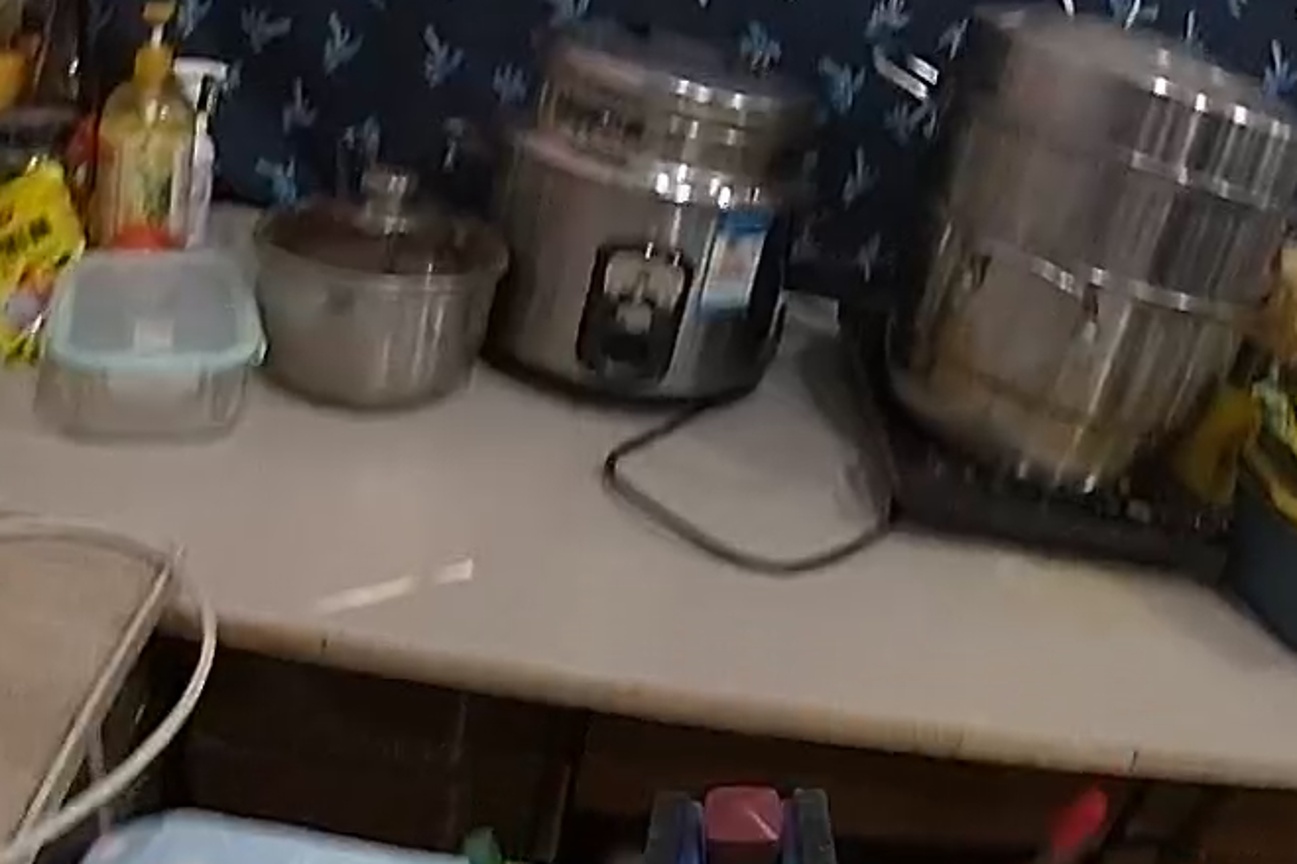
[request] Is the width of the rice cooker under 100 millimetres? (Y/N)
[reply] N
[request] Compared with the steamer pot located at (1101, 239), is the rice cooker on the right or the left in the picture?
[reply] Left
